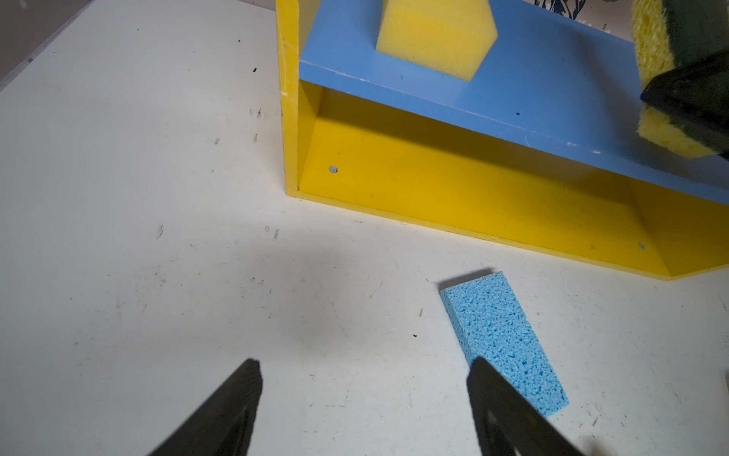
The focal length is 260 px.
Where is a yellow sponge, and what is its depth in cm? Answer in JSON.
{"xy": [436, 34], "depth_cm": 16.1}
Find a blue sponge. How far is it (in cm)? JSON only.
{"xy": [494, 333], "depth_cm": 24.2}
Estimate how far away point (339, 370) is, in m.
0.21
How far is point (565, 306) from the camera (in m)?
0.29
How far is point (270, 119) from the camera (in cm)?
31.1
